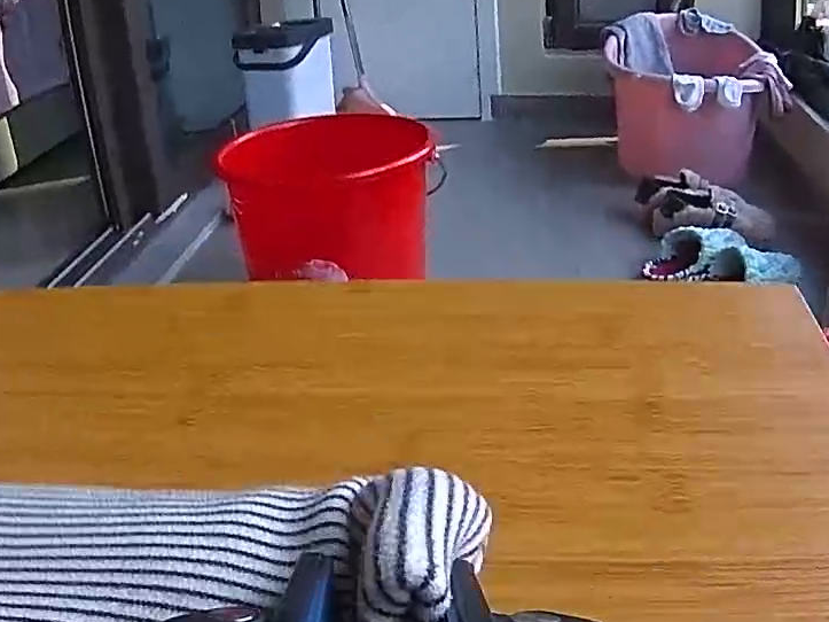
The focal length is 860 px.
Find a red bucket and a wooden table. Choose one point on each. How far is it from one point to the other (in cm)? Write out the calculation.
Red bucket: pixel (331, 196), depth ≈ 115.7 cm
Wooden table: pixel (257, 380), depth ≈ 33.1 cm
Gap in the image plane ≈ 25.0 cm
Depth gap = 115.7 − 33.1 = 82.6 cm
Total distance = √(gap in the image plane² + depth gap²) = √(25.0² + 82.6²) = 86.3 cm
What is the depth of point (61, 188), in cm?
208.5
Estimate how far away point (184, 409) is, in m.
0.318
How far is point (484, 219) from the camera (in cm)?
180.5
